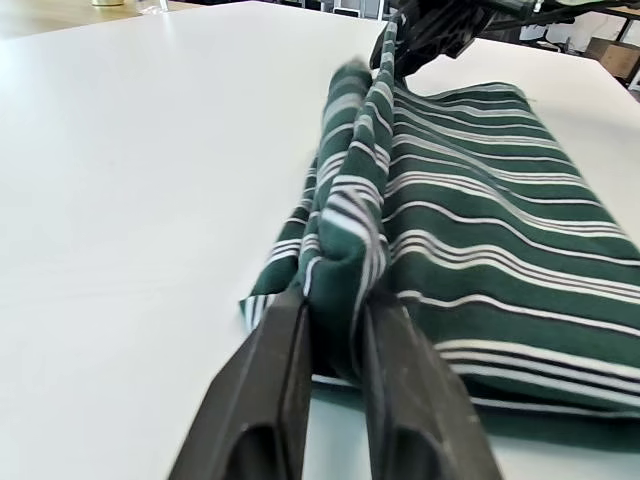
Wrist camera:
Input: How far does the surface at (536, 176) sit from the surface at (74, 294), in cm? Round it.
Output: 25 centimeters.
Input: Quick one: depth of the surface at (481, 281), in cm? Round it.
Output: 12 centimeters.
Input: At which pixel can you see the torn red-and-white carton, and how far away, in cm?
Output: I can't find the torn red-and-white carton in this picture.
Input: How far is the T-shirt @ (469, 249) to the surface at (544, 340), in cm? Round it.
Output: 4 centimeters.
